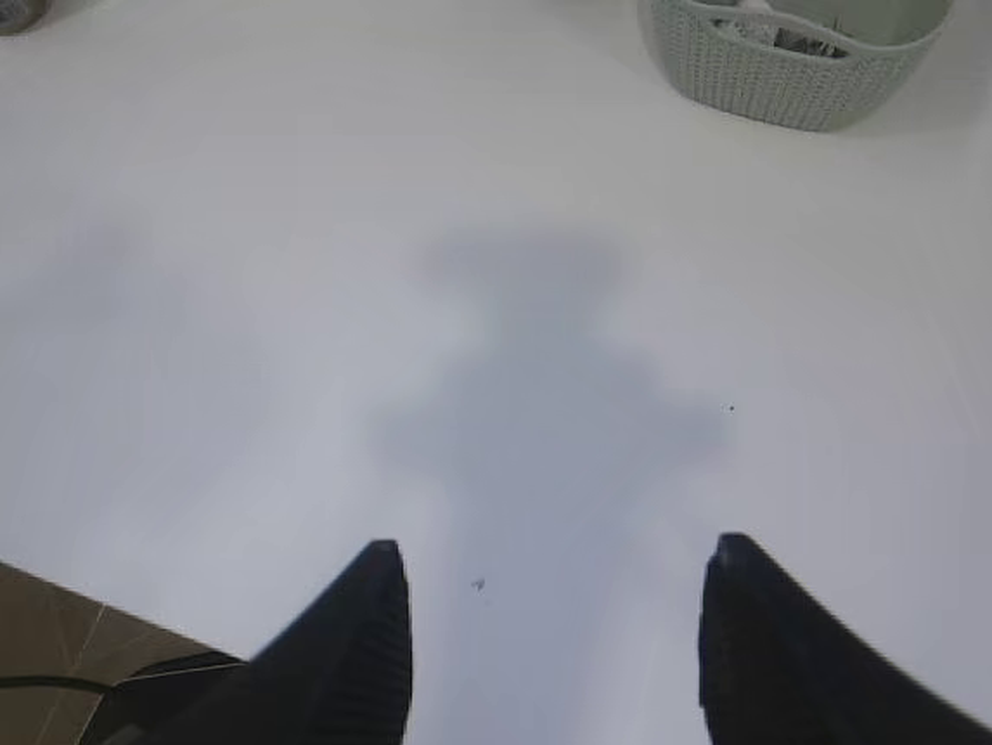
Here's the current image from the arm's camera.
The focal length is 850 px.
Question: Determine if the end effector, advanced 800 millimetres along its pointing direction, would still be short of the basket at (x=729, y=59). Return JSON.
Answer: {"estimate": false}

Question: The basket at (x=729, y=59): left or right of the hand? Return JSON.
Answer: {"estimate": "right"}

